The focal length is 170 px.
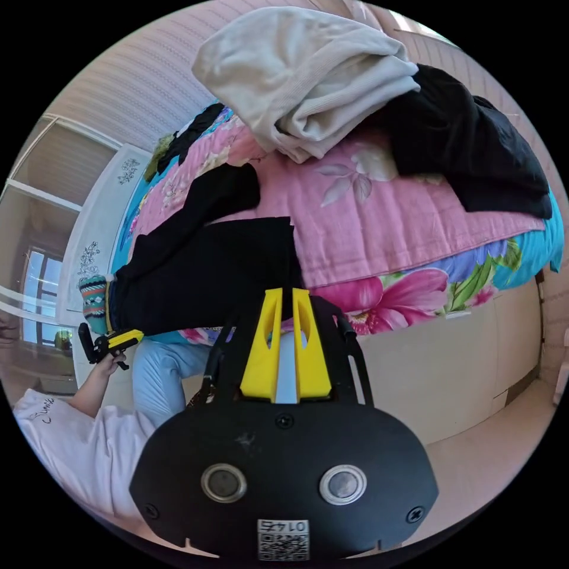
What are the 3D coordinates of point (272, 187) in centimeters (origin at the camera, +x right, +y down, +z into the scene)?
(-2.9, -22.1, 32.0)

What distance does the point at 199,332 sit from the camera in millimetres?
447

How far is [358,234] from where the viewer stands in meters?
0.244

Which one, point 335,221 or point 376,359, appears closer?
point 335,221

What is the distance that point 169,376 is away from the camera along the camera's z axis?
528mm

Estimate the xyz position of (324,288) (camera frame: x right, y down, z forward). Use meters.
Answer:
(0.064, -0.002, 0.276)

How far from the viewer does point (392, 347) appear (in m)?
0.746

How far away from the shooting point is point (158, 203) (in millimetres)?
671

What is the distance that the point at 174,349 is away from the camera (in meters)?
0.632

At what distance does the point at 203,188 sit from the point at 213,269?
0.230 meters

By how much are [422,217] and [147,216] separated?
47.53 inches

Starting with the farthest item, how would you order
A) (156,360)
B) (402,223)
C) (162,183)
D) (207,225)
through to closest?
1. (162,183)
2. (156,360)
3. (207,225)
4. (402,223)

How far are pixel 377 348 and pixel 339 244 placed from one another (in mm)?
765

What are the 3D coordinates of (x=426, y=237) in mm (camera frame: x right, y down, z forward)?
(216, -80, 195)

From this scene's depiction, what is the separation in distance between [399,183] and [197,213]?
0.451 metres

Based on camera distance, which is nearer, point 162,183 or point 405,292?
point 405,292

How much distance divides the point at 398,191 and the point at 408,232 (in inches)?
3.00

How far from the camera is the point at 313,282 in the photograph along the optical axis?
277 mm

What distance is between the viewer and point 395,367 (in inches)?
28.20

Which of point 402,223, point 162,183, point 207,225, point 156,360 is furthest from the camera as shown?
point 162,183

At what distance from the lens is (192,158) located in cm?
59.1

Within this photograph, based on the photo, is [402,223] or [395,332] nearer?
[402,223]

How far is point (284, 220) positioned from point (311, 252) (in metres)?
0.079
